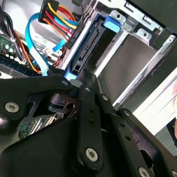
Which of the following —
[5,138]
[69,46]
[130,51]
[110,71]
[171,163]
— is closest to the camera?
[5,138]

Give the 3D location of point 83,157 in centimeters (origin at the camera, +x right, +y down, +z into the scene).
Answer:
(-0.2, 2.7, 6.1)

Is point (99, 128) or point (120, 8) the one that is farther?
point (120, 8)

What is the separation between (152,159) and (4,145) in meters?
0.086

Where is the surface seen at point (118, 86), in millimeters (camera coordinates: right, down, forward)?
(49, -3, 260)

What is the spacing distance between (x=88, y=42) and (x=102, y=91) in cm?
13.1

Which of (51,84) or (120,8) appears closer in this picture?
(51,84)

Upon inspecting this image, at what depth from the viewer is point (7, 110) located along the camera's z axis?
0.065m

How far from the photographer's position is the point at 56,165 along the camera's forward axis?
2.35 inches

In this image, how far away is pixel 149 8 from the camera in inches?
5.64

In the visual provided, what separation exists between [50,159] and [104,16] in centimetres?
14.6

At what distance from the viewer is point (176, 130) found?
0.487 m

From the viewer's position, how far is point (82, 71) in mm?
155

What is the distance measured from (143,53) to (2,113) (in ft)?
0.689

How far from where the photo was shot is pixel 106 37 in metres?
0.172

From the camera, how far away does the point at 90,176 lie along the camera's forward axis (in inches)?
2.41

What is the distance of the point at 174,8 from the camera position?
0.145 metres

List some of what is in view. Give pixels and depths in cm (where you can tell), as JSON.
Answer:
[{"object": "light-blue data cable", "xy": [34, 47]}, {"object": "disk", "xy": [85, 44], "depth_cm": 17.9}]
